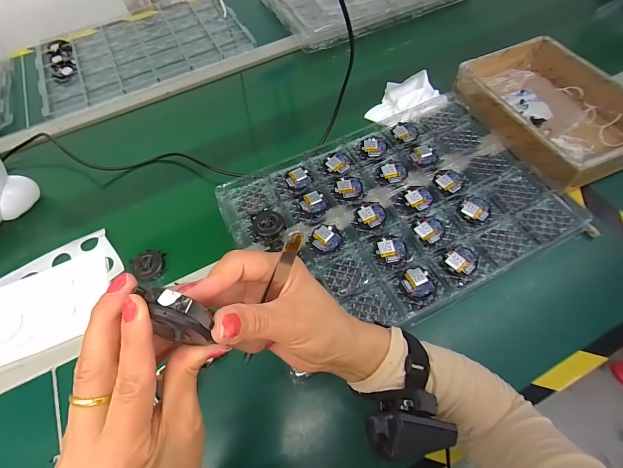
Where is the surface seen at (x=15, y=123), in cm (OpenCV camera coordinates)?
(-58.3, -21.8, 64.3)

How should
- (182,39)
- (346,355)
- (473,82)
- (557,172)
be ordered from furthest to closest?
(182,39) > (473,82) > (557,172) > (346,355)

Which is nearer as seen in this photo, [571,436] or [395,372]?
[395,372]

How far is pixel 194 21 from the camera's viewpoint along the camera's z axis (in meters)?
0.777

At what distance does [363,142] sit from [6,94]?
741 millimetres

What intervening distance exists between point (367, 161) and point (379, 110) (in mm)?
140

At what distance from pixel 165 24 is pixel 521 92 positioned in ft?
2.583

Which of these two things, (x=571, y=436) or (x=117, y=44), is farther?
(x=571, y=436)

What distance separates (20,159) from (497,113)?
81.7cm

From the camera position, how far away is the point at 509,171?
48.9 centimetres

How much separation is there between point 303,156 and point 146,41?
0.539 m

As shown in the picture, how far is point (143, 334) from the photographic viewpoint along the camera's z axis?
14.8 centimetres

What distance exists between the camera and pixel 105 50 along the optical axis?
0.740 m

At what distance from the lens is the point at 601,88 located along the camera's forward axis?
52.6 centimetres

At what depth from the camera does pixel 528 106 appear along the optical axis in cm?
55.1

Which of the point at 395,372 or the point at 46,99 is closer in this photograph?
the point at 395,372

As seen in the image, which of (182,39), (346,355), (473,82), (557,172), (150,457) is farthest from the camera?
(182,39)

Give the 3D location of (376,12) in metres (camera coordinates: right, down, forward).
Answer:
(0.139, -0.469, 0.693)

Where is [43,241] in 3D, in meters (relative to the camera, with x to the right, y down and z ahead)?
(-0.461, 0.012, 0.562)

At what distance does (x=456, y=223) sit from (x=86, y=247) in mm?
541

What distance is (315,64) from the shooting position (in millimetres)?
742

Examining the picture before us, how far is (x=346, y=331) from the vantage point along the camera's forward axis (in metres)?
0.212

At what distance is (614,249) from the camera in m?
0.452
